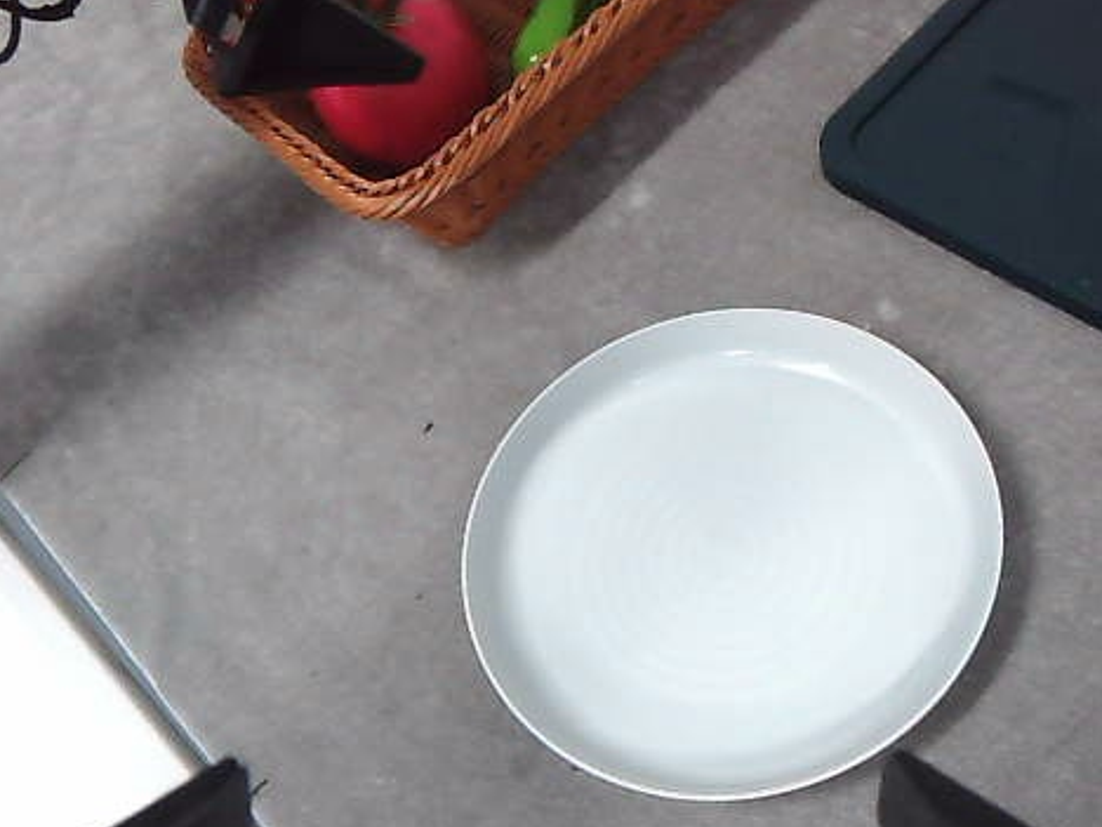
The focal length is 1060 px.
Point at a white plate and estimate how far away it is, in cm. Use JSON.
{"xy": [735, 552], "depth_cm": 37.7}
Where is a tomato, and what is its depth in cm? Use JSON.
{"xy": [408, 93], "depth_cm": 45.0}
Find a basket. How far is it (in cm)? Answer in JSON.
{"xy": [498, 149], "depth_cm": 42.5}
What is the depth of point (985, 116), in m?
0.423
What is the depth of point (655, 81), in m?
0.493
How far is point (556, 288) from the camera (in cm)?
45.9
